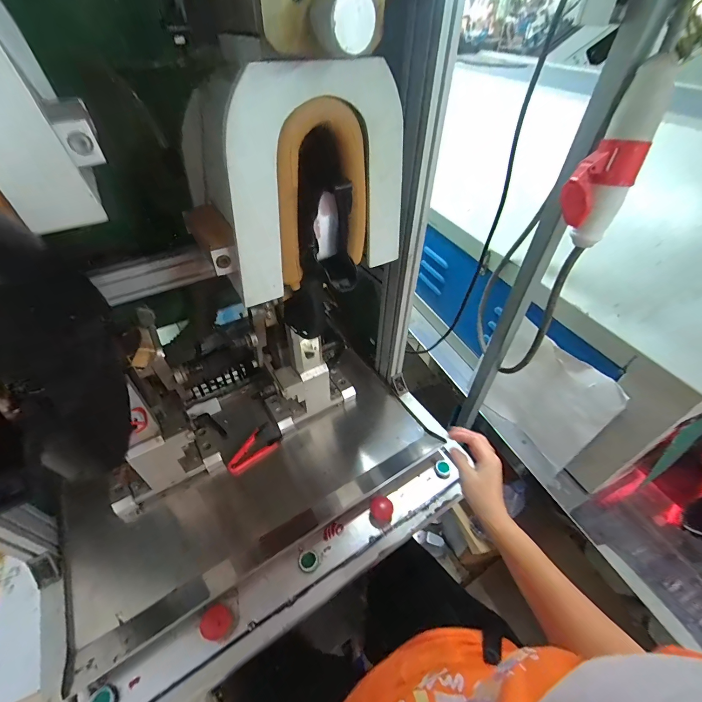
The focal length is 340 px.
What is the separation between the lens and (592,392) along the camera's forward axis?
61.8 centimetres

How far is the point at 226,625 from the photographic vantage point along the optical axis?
455 mm

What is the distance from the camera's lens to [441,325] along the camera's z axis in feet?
3.251

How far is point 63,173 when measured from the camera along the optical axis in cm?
22.5

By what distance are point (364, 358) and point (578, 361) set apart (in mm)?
469

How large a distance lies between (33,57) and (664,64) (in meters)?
0.594

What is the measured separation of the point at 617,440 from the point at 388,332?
464 millimetres

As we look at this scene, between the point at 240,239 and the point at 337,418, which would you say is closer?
the point at 240,239

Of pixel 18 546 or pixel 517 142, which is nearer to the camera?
pixel 18 546

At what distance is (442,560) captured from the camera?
1.116 m

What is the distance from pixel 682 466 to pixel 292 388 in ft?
2.860

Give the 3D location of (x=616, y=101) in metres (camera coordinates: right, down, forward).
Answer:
(0.295, -0.278, 0.380)

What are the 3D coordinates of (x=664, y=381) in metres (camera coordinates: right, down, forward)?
(0.474, 0.045, 0.517)

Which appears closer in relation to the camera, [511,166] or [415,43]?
[415,43]

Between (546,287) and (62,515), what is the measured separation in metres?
0.915

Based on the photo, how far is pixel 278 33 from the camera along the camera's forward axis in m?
0.229

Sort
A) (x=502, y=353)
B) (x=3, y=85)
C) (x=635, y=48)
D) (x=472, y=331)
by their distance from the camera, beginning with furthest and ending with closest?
1. (x=472, y=331)
2. (x=502, y=353)
3. (x=635, y=48)
4. (x=3, y=85)

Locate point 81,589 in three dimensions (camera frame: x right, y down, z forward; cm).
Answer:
(-39.2, 34.7, 49.8)

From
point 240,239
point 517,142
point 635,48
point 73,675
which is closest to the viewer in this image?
point 240,239

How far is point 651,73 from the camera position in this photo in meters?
0.351

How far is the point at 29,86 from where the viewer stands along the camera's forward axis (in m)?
0.303

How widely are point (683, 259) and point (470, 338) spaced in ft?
1.436

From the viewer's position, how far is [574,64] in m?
0.428
